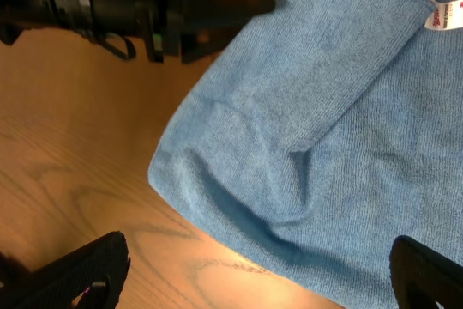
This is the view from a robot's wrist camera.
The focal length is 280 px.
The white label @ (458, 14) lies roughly 0.229 metres from the fingertips.
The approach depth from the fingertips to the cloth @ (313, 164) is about 0.151 metres.
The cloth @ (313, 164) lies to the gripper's right.
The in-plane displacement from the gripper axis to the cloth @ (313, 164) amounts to 0.050 metres to the right and 0.041 metres down.
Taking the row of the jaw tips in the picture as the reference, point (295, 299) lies below it.
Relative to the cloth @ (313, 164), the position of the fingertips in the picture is lower.
